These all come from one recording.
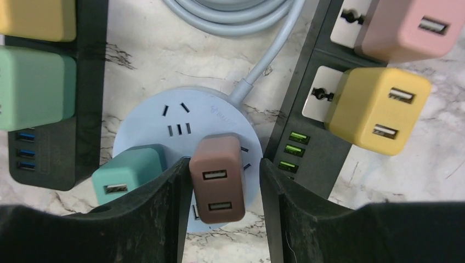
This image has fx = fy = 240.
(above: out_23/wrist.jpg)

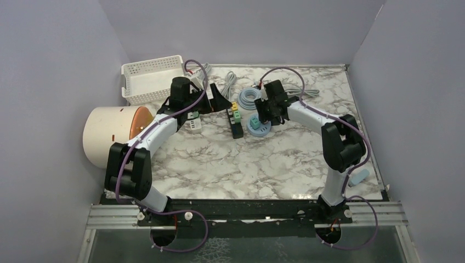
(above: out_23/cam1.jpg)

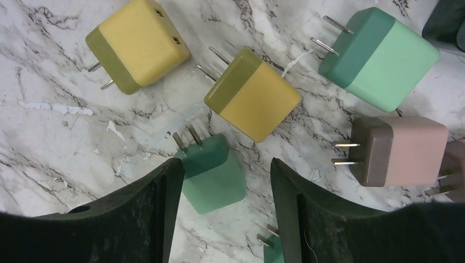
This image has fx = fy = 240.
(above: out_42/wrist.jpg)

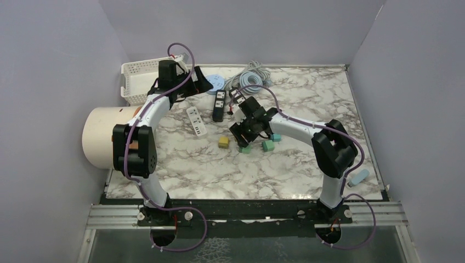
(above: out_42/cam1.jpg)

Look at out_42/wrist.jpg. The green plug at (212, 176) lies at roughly 158 mm from the camera.
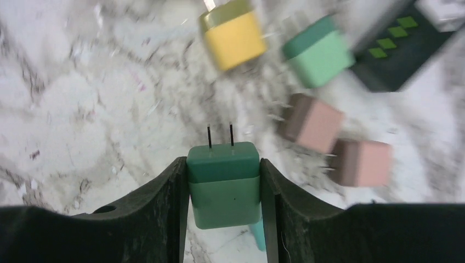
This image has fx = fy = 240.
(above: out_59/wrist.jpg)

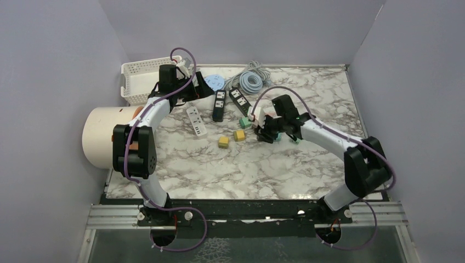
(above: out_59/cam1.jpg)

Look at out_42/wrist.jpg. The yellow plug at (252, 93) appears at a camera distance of 136 mm.
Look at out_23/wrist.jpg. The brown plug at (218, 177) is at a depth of 122 mm.
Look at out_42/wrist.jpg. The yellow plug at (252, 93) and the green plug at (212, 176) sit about 61 mm from each other.
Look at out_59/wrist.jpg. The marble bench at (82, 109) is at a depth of 201 mm.
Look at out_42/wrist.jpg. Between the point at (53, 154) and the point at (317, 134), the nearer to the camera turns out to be the point at (317, 134).
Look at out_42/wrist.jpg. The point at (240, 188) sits 164 mm from the camera.
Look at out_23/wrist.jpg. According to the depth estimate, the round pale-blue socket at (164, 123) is 160 mm from the camera.
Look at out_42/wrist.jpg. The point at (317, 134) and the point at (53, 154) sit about 214 mm from each other.
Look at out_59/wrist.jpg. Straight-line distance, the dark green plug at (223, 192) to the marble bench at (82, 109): 150 mm.
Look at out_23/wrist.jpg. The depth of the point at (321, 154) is 164 mm.
